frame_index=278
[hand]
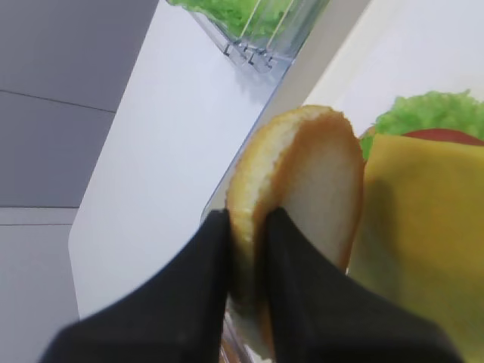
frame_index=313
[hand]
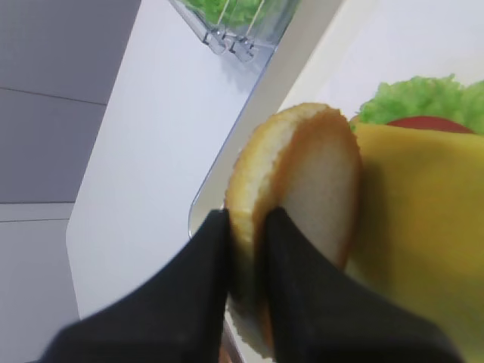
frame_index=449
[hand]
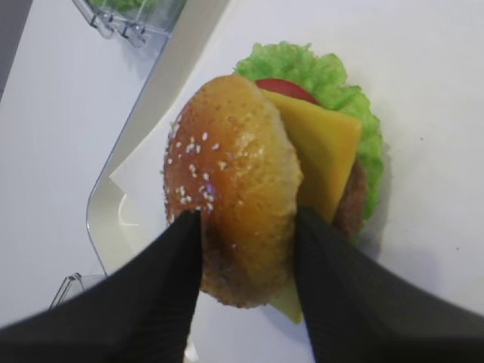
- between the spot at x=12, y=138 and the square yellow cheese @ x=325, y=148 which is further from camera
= spot at x=12, y=138
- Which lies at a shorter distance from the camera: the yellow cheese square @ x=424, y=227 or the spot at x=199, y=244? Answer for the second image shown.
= spot at x=199, y=244
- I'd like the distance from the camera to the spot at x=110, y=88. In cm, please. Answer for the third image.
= 36.0
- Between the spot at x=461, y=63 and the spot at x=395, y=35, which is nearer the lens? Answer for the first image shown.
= spot at x=461, y=63
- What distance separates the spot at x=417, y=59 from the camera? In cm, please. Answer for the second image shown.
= 20.7
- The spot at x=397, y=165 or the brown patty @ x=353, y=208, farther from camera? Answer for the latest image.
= spot at x=397, y=165
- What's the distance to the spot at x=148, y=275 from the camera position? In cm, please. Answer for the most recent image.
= 7.9
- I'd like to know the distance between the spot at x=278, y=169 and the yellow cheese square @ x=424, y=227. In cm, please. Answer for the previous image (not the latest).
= 7.7
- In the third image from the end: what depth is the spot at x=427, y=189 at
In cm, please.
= 16.8
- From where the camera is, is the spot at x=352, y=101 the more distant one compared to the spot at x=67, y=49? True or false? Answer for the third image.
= false
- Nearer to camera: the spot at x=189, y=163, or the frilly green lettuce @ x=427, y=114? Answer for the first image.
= frilly green lettuce @ x=427, y=114
